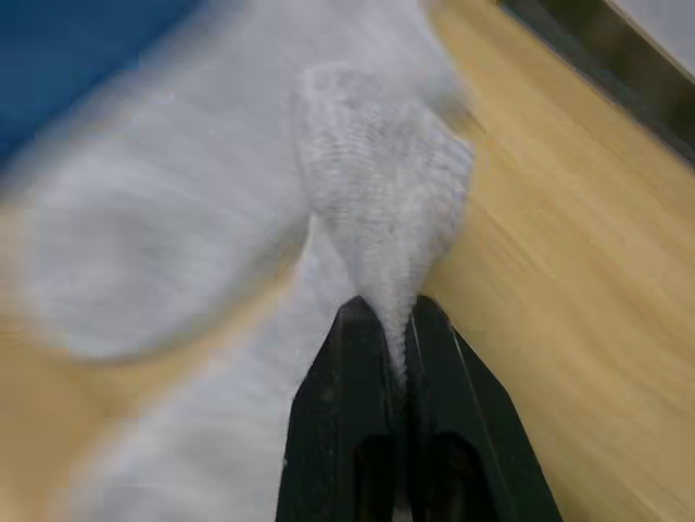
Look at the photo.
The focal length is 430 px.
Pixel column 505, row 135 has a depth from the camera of 0.15 m.
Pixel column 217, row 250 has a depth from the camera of 0.14 m.
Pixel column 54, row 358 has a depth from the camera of 0.13 m.
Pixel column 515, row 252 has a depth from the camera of 0.14 m.
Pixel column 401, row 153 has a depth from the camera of 0.10 m.
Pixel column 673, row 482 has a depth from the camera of 0.13 m.
